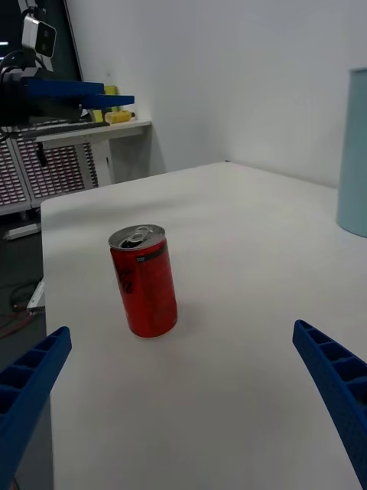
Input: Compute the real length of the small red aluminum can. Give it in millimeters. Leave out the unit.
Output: 110
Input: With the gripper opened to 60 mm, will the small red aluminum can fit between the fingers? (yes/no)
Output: yes
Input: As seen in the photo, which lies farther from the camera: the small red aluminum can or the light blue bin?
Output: light blue bin
